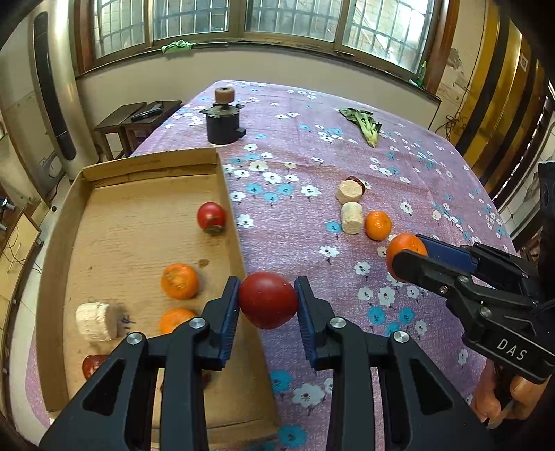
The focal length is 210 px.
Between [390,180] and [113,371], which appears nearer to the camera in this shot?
[113,371]

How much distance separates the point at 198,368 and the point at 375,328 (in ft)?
0.595

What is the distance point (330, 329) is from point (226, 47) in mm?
1401

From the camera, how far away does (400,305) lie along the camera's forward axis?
191 millimetres

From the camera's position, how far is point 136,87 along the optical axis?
3.530ft

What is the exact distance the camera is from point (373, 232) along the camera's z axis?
0.757 feet

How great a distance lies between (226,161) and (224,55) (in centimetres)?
114.4

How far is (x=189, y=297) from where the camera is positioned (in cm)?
16.4

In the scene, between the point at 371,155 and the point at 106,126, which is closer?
the point at 371,155

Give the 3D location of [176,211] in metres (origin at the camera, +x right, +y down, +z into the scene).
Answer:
(-0.105, -0.019, 0.232)

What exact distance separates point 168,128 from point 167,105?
1062 mm

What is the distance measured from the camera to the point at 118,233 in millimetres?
200

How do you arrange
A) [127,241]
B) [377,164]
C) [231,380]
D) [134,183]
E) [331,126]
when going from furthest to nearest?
[331,126], [377,164], [134,183], [127,241], [231,380]

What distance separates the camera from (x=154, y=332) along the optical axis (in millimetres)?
148

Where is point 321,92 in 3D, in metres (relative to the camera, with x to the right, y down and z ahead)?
(0.330, -0.824, 1.087)

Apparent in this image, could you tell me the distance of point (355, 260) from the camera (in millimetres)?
223

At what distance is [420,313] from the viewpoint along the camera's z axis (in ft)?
0.605

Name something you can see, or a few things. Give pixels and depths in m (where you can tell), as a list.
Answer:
- red tomato [268, 300]: 0.099 m
- dark red fruit [92, 364]
- white cylinder [95, 321]: 0.114 m
- cardboard tray [196, 246]: 0.209 m
